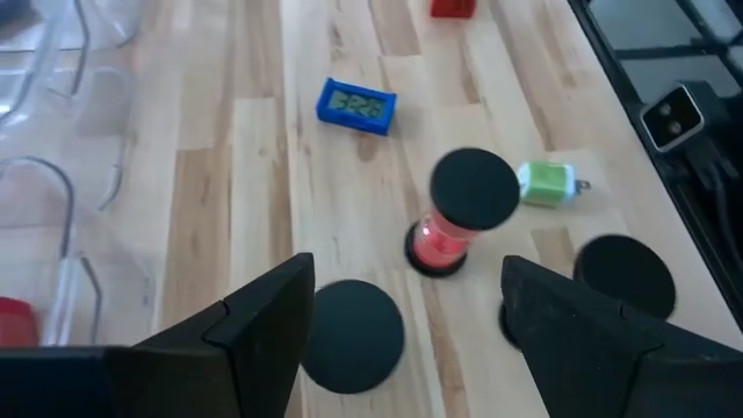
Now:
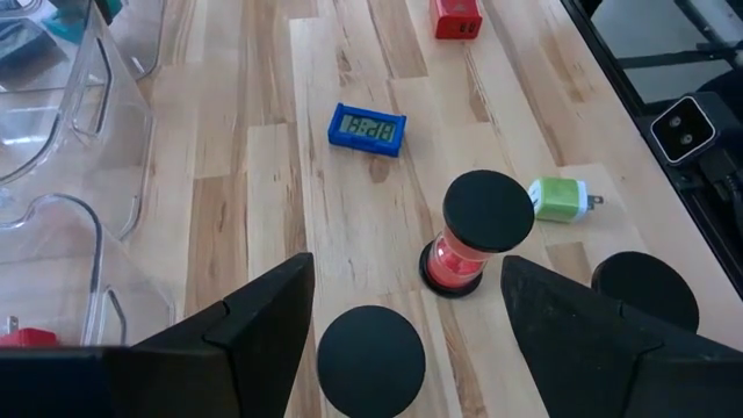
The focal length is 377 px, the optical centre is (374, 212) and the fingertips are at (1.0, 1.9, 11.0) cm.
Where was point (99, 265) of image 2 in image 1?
[70, 233]
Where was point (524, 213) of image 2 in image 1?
[510, 192]
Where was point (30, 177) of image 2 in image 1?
[1, 137]
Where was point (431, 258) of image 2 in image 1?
[416, 237]
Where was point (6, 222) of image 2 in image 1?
out of view
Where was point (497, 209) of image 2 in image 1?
[484, 189]
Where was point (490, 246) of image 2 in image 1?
[475, 225]
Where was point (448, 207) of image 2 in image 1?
[435, 185]
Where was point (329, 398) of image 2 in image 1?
[308, 372]
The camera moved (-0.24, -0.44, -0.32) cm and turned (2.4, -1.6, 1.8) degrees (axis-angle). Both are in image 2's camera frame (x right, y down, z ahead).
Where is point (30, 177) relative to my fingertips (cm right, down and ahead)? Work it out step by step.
Same point in image 1: (1, 137)
Lens distortion: small, but the shift is too small to rely on once the turn is undone
Estimated depth ≈ 18.7 cm
Right of the camera ≈ -17.3 cm
Down from the camera ≈ -1.8 cm
From the fingertips = (right, down, depth) − fingertips = (-17.3, -1.8, 18.7) − (1.0, 1.9, 11.0) = (-18.3, -3.7, 7.7) cm
Between the fingers? no
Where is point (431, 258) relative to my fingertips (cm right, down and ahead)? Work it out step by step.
Same point in image 1: (416, 237)
Lens distortion: small
Without the rotation = (416, 237) rotated by (-2.4, 1.6, -1.8) degrees = (428, 252)
Parallax in y = 252 − 258 = -6 px, too small to triangulate
Estimated depth ≈ 26.2 cm
Right of the camera = (x − centre x) × depth / focal length = (431 − 374) × 26.2 / 377 = 4.0 cm
Down from the camera = (y − centre y) × depth / focal length = (258 − 212) × 26.2 / 377 = 3.2 cm
From the fingertips = (right, down, depth) − fingertips = (4.0, 3.2, 26.2) − (1.0, 1.9, 11.0) = (3.0, 1.3, 15.2) cm
Between the fingers? no
